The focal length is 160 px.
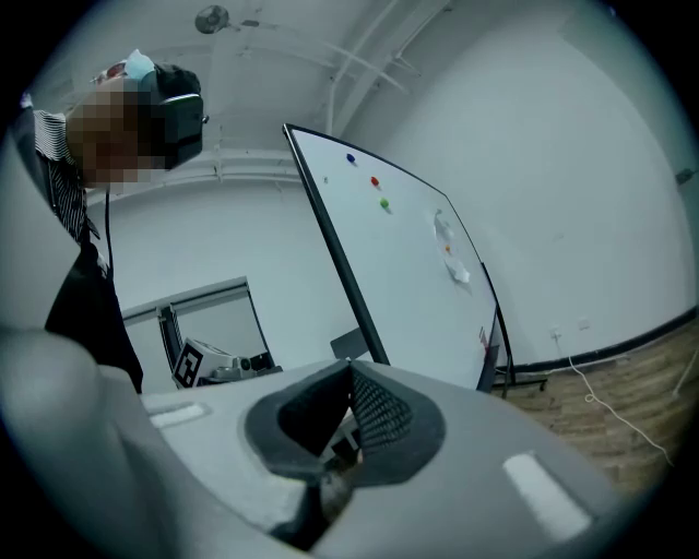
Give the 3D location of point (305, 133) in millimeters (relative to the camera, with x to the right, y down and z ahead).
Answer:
(-129, -410, 373)

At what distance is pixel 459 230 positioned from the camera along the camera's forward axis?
931 mm

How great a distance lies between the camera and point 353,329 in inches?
65.20

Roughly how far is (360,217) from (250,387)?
13.92 inches

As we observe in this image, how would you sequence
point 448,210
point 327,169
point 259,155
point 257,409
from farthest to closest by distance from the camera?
1. point 259,155
2. point 448,210
3. point 327,169
4. point 257,409

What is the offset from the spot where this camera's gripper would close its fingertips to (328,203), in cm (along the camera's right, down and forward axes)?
(-3.9, -20.3, 20.8)

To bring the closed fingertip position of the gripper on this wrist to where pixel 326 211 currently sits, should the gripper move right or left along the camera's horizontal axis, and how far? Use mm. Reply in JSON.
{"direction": "left", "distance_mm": 41}

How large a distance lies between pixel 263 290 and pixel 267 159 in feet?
4.526

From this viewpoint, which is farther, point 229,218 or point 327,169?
point 229,218

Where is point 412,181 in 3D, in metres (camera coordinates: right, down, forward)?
(0.298, -0.469, 0.712)

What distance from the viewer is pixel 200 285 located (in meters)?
1.096

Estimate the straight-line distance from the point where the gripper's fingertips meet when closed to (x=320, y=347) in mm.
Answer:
1469

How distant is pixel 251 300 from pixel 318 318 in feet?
2.085

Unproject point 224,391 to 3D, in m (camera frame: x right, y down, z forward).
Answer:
(-0.062, 0.056, 0.060)

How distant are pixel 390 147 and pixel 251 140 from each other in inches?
65.47

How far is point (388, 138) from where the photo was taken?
5.186 feet

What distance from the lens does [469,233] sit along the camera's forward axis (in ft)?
4.156

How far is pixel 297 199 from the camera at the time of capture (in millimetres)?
1849

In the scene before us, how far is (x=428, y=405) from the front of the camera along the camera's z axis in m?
0.061

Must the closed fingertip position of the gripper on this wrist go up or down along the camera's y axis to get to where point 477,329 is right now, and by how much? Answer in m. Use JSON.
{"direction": "down", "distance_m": 0.153}

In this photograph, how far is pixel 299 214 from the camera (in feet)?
5.895

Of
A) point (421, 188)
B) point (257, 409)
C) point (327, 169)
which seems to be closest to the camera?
point (257, 409)

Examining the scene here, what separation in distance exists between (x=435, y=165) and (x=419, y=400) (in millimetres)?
1875

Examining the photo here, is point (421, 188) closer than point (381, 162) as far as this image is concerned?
No

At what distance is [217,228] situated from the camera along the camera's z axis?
129.2cm

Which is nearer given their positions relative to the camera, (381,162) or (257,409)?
(257,409)

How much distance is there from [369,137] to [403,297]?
2342 millimetres
